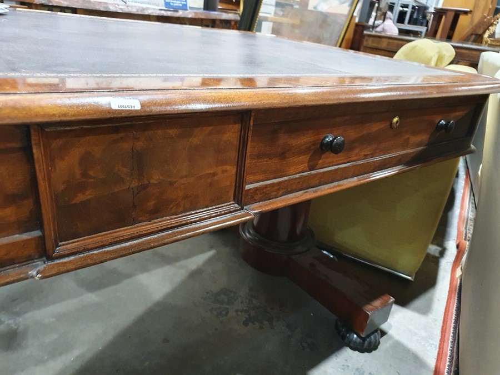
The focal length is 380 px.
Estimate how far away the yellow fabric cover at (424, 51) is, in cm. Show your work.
Endpoints: (401, 47), (454, 57)
True span ≈ 17.4 cm
Span in the image = √((454 − 401)² + (57 − 47)²) = 54 px
Depth = focal length × true span ÷ span in the image = 380 × 17.4 ÷ 54 = 122.4 cm
